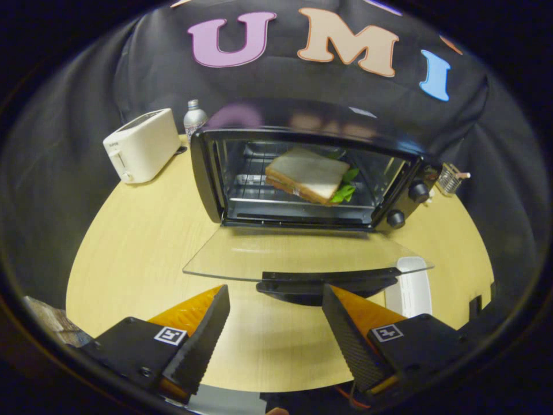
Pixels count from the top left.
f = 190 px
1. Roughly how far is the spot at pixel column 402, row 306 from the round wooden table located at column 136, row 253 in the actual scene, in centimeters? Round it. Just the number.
45
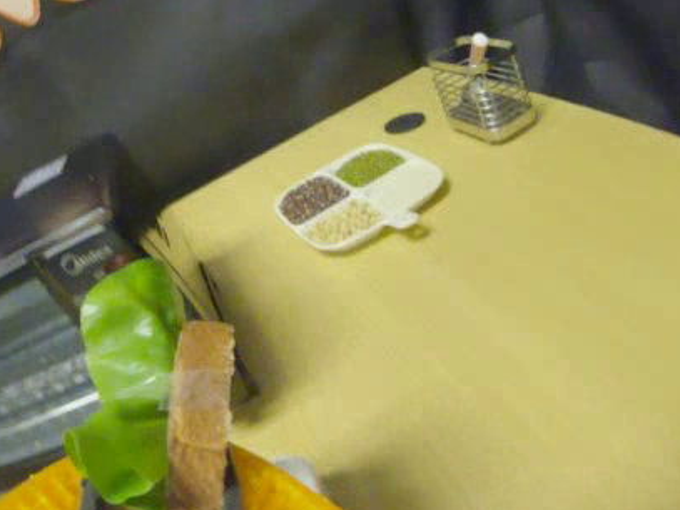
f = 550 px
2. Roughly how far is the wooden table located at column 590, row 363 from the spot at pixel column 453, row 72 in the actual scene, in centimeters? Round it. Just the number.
35
